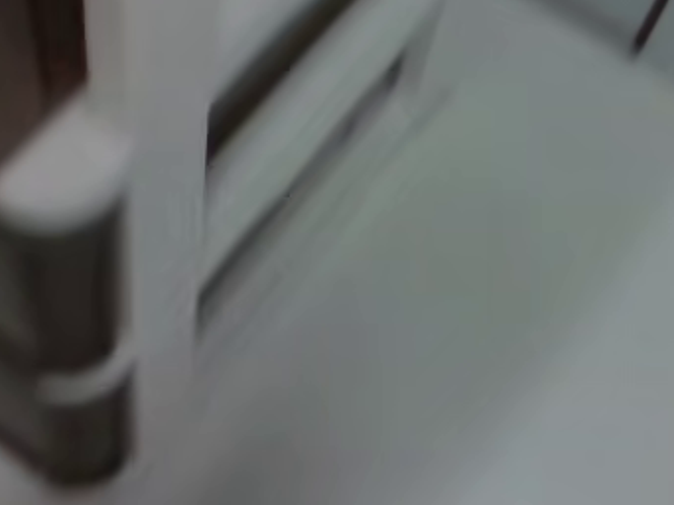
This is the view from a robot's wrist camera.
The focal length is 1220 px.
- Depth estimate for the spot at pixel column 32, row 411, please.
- ~13.9 inches
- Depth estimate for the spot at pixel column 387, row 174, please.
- ~19.5 inches
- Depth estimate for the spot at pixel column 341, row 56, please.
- ~15.3 inches
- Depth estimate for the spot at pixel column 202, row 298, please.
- ~17.2 inches
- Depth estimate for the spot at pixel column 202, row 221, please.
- ~12.9 inches
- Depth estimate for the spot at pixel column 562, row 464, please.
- ~18.4 inches
